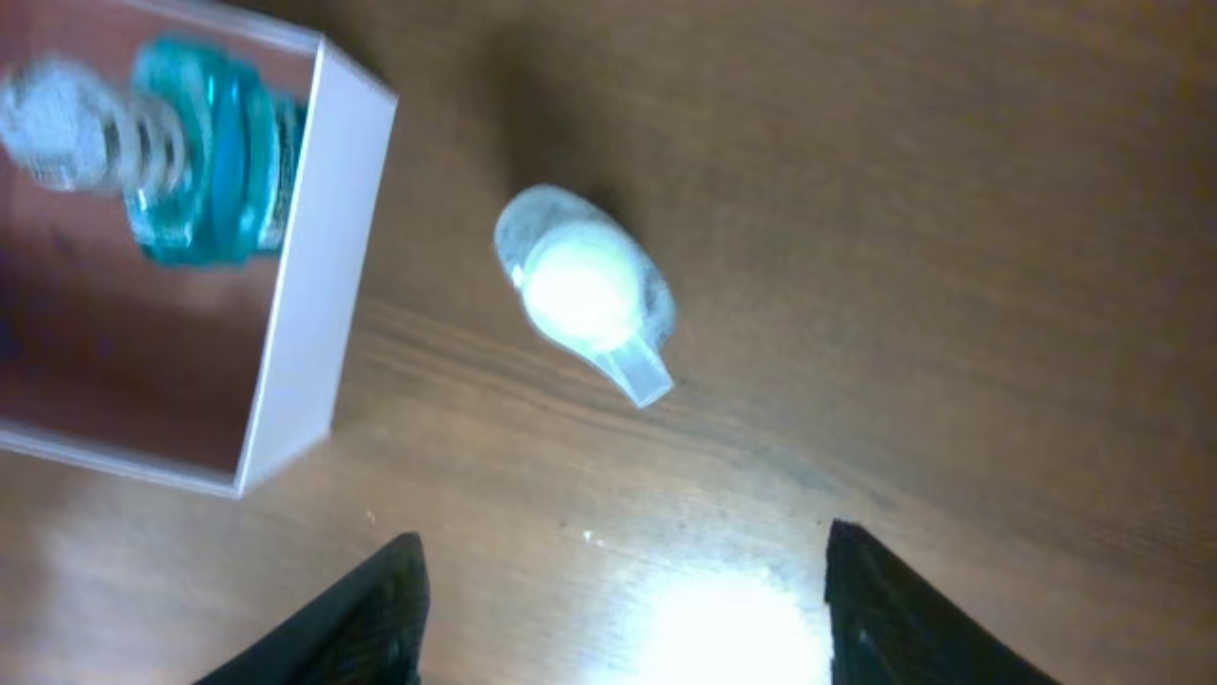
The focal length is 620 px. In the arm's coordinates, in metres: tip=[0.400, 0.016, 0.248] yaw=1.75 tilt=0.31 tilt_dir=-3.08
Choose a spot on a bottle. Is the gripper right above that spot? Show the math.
Bottle: at (179, 141)
Going straight down, the gripper lands at: (588, 346)
Gap right in the picture: about -0.125 m
Gap up in the picture: about 0.083 m
Picture right, in the arm's axes = (cos(yaw), sin(yaw)) = (cos(1.75), sin(1.75)) = (-0.178, 0.984)
Picture up, in the arm's axes = (-sin(yaw), cos(yaw)) = (-0.984, -0.178)
Move = gap right * picture right + gap up * picture up = -0.125 * (-0.178, 0.984) + 0.083 * (-0.984, -0.178) = (-0.059, -0.138) m
Goal = tip + move = (0.400, 0.016) + (-0.059, -0.138) = (0.341, -0.122) m
Length of the move = sqrt((-0.059)^2 + (-0.138)^2) = 0.150 m
Lined up (within 0.02 m)? 0.150 >= 0.02, so no
